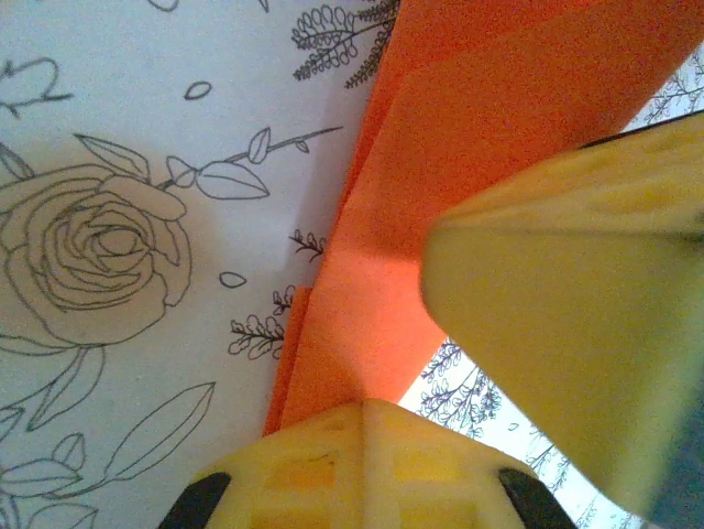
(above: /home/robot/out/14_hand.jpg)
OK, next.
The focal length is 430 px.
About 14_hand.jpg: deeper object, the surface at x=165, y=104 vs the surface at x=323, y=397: surface at x=323, y=397
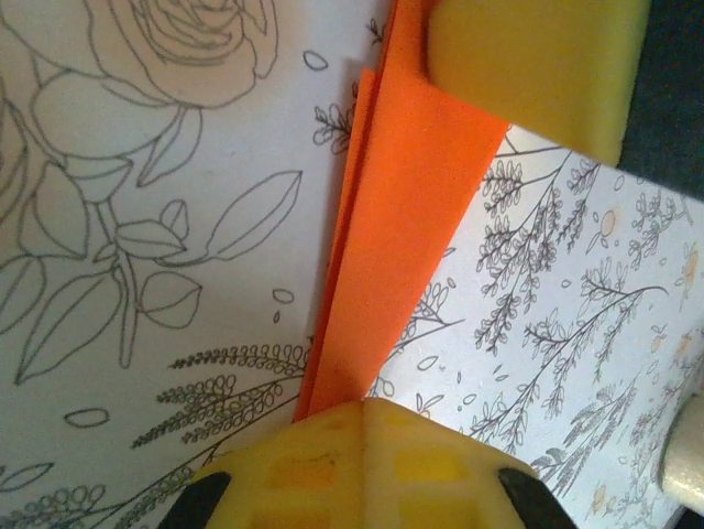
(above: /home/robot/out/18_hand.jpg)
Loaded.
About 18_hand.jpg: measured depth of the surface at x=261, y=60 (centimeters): 6.6
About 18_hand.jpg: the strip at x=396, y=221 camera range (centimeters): 8.7
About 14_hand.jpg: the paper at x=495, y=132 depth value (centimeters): 8.1
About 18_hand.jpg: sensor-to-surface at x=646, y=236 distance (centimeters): 16.4
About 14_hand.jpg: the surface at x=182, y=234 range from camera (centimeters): 6.7
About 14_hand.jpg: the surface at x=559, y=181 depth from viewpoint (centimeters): 6.4
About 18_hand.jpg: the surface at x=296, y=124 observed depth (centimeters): 7.2
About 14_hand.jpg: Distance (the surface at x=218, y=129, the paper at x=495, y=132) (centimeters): 5.0
